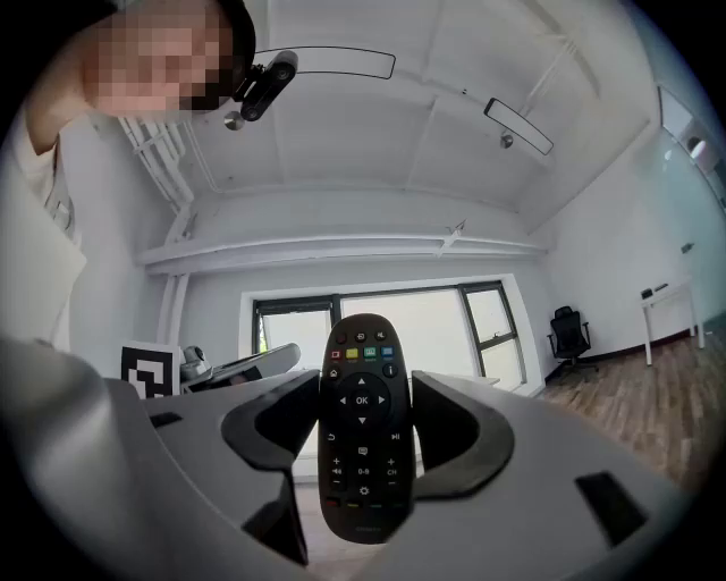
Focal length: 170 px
How far back from the lens is pixel (439, 193) in cm? A rough figure will do. -> 226cm
Is the distance from the camera to the remote control at (362, 427) smaller than the distance from the camera to pixel (435, 305)? Yes or no? -> yes
From the camera's point of view, how much farther is pixel (448, 300) than pixel (313, 363) in cm? A rough figure will do. -> 36cm
For my depth test, please say which of pixel (480, 251) and pixel (471, 173) is the farther object. -> pixel (471, 173)
From the camera, how far is pixel (503, 219) in cm? A rough figure will do. -> 235cm
So how far is the remote control at (362, 427) from pixel (435, 305) in cm? A rough figure will do. -> 219cm
distance pixel (313, 363) and pixel (471, 173)
Give it in cm. A rough figure will do. -> 337cm
